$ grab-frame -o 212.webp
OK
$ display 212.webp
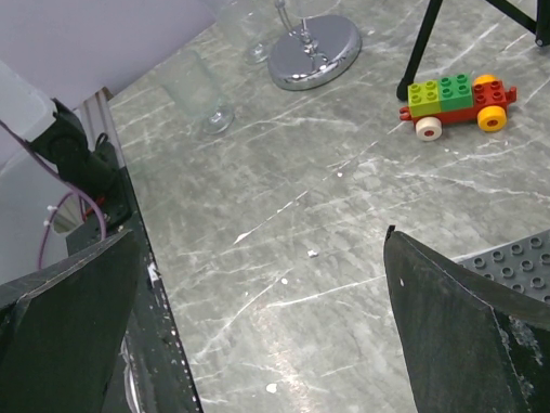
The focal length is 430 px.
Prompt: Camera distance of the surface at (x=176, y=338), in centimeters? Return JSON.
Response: {"answer_cm": 48.1}

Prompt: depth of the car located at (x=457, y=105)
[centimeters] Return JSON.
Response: {"answer_cm": 44.4}

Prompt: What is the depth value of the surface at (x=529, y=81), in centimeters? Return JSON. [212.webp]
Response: {"answer_cm": 46.4}

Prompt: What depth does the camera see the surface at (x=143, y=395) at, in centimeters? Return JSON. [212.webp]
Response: {"answer_cm": 45.7}

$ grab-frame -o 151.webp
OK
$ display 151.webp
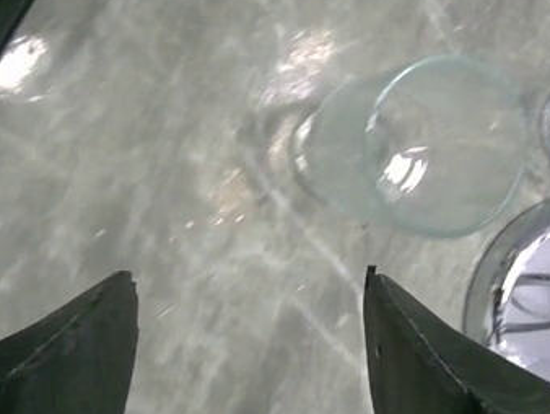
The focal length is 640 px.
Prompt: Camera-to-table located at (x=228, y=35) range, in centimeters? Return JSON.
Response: {"answer_cm": 32.5}

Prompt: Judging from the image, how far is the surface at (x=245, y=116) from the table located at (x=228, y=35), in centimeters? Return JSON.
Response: {"answer_cm": 4.2}

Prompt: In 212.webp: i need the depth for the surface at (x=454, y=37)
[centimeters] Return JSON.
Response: {"answer_cm": 54.6}

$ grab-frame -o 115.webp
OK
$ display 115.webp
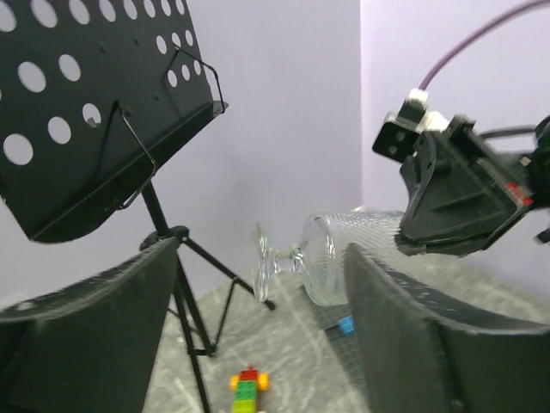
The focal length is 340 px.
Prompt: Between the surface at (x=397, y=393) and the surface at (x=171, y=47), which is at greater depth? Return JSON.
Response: {"answer": "surface at (x=171, y=47)"}

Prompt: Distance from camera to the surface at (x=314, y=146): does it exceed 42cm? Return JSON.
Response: {"answer": true}

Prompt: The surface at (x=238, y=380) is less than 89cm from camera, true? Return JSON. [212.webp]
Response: {"answer": true}

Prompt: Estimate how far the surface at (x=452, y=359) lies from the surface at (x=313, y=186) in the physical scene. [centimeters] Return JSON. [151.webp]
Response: {"answer_cm": 25.1}

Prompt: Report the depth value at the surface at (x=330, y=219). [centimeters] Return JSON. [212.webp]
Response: {"answer_cm": 47.9}

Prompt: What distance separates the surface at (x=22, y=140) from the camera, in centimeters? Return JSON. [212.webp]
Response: {"answer_cm": 55.5}

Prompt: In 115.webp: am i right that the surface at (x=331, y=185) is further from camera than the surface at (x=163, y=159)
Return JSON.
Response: {"answer": true}

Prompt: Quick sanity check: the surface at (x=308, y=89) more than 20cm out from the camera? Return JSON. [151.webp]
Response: {"answer": true}

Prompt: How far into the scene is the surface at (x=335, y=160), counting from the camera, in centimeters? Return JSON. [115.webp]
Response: {"answer_cm": 90.5}

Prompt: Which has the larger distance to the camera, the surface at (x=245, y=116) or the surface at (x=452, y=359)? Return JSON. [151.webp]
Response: {"answer": "surface at (x=245, y=116)"}

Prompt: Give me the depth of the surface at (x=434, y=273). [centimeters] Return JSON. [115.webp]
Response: {"answer_cm": 74.8}

